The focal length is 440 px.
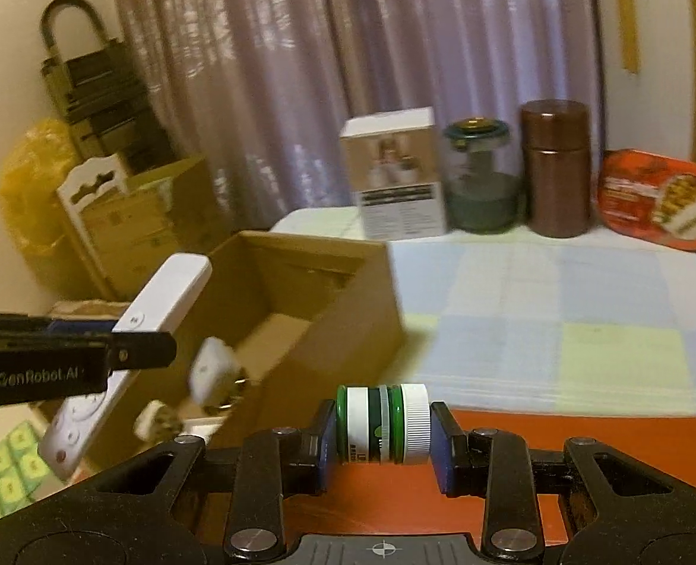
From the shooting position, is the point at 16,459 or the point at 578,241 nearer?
the point at 578,241

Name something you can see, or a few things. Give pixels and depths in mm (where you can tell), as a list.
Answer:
- small green-and-white jar [383,425]: 128 mm
- orange-red box [666,200]: 507 mm
- checked cloth [592,323]: 451 mm
- brown canister [555,168]: 566 mm
- white carton [394,174]: 641 mm
- green glass jar [480,174]

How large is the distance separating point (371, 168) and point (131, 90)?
168.4 centimetres

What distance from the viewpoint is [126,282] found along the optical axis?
136.0 centimetres

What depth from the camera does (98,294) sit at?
1.509m

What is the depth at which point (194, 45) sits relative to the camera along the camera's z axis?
5.174 feet

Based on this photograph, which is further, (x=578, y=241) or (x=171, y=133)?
(x=171, y=133)

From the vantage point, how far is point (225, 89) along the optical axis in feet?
5.451

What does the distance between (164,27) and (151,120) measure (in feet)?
1.485

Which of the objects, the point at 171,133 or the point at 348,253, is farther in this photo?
the point at 171,133

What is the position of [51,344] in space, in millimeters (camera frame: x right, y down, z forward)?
(-111, 21, 138)

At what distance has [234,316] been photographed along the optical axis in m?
0.557

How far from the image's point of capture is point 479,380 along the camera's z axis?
429 millimetres

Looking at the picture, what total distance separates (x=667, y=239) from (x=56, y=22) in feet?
7.238

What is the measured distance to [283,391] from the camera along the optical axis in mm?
328

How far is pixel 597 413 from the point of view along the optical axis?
13.87 inches

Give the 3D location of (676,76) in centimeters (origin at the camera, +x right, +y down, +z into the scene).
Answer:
(56.2, -37.5, 55.8)

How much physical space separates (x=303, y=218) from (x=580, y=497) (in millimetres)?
818
